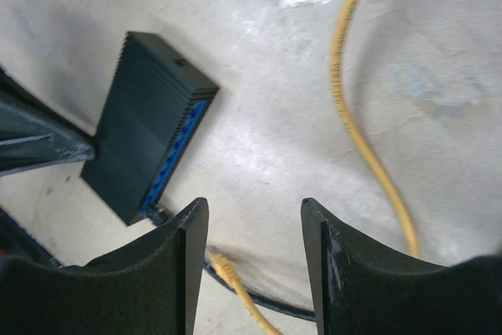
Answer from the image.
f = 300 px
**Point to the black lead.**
(159, 213)

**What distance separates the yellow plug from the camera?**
23.7 cm

